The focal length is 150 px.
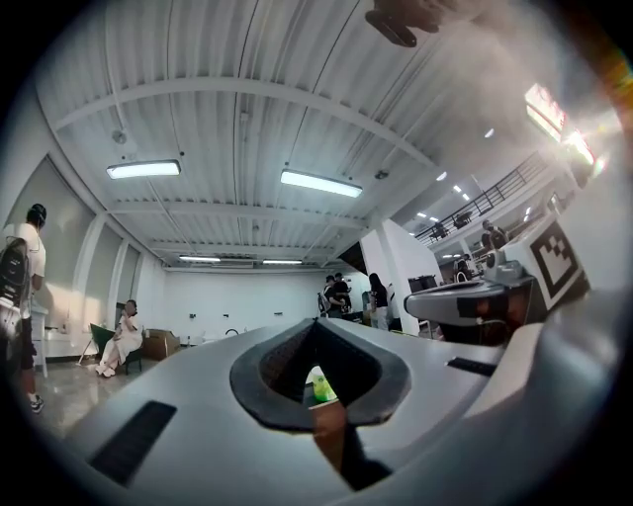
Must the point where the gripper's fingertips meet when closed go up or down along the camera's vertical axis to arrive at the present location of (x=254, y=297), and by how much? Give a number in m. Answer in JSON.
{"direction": "down", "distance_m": 1.466}

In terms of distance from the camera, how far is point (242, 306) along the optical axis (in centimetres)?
404.7

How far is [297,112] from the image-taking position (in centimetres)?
120.5

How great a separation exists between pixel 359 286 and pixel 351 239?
2314 millimetres

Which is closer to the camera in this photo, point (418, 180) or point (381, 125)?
point (381, 125)

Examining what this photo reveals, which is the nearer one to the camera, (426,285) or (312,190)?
(312,190)

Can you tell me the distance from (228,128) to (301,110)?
79.7 cm

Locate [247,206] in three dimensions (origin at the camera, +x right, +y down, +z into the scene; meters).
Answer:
(-1.170, -0.742, 2.411)

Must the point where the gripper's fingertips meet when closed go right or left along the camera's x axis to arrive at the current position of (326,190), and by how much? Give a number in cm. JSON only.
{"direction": "right", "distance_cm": 14.9}

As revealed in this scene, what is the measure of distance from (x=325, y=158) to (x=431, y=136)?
60.66 inches

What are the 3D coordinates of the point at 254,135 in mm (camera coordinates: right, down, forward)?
(-675, -1265, 1366)

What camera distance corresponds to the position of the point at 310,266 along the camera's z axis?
5.16 m

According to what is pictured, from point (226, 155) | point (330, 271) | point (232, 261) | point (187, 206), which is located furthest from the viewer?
point (330, 271)

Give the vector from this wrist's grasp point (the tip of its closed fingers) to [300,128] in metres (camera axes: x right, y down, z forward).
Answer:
(-0.173, -1.382, 1.275)

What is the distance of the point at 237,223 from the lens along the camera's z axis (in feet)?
9.36

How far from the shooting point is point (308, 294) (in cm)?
486.5

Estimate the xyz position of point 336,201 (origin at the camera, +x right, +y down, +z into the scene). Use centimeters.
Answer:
(40.0, -88.2, 266.7)

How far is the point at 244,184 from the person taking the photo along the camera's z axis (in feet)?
6.54

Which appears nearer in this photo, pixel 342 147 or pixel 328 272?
pixel 342 147

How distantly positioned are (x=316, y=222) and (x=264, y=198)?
1069 millimetres

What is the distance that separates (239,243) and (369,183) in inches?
130.19

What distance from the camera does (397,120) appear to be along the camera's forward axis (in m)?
1.29

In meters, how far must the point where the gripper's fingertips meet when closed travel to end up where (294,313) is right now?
4.87

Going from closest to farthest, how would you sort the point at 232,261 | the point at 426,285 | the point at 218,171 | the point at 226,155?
the point at 226,155 < the point at 218,171 < the point at 426,285 < the point at 232,261

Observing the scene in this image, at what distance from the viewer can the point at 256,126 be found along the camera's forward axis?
1264mm

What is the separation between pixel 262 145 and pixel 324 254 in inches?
138.41

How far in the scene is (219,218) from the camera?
260.1cm
